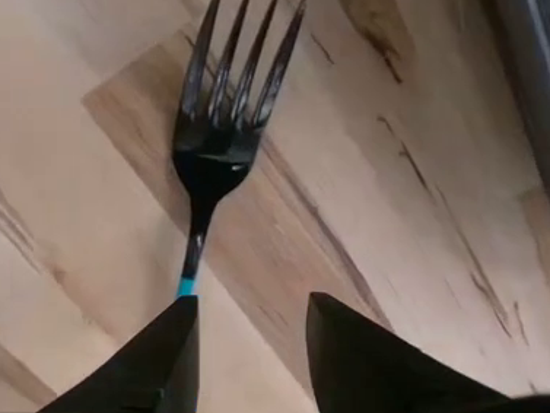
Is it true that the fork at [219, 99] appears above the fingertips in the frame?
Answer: yes
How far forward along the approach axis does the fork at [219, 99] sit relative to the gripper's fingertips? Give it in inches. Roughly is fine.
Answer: 2 in
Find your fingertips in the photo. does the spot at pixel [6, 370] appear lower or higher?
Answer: lower
